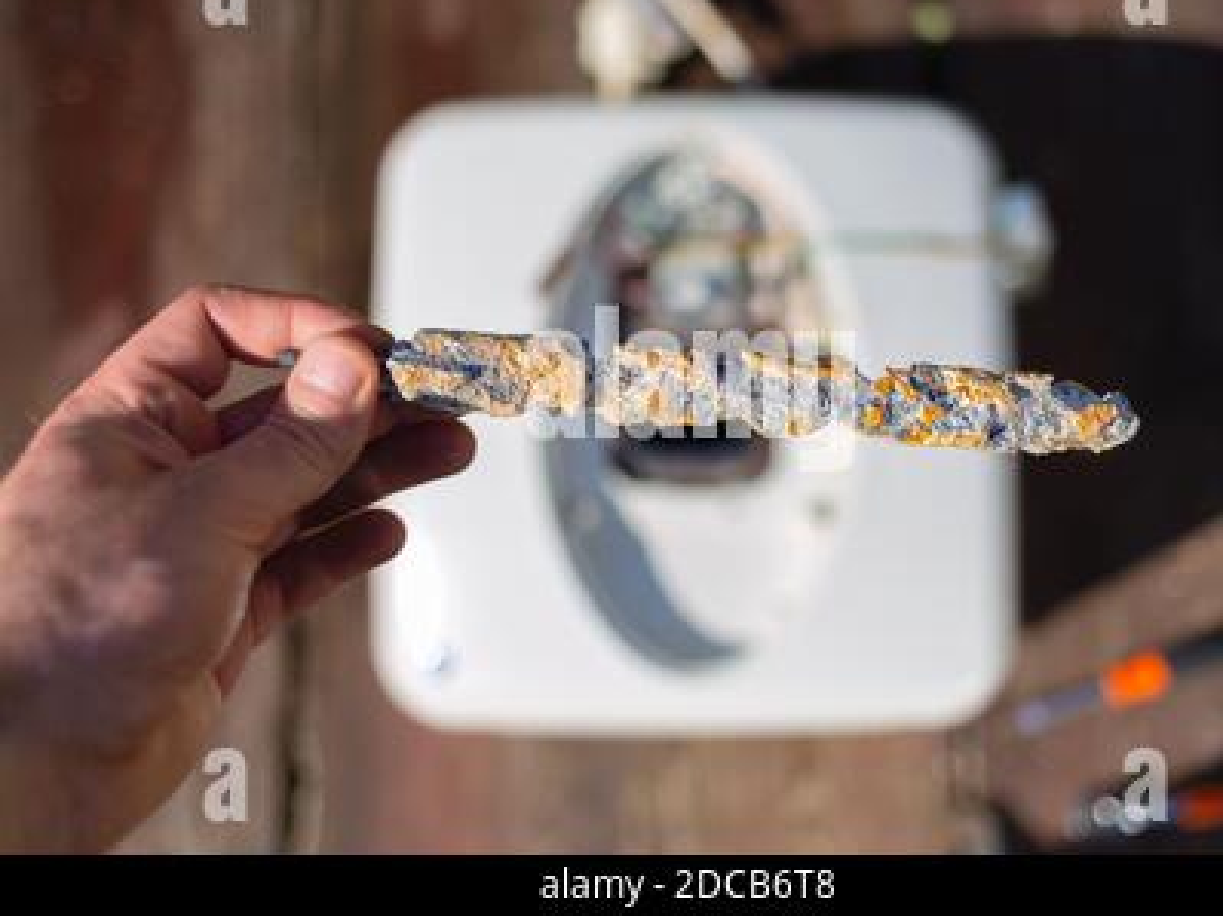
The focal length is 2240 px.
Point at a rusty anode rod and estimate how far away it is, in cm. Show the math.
Location: (755, 393)
Endpoints: (283, 356), (1135, 424)
Size in the image = √((1135 - 283)² + (424 - 356)²) = 855 px
Actual size ≈ 23.5 cm
Depth = focal length × actual size / size in the image = 2240 × 23.5 / 855 = 61.6 cm
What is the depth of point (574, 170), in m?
0.822
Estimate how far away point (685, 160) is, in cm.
83.8
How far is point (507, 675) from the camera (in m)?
0.804
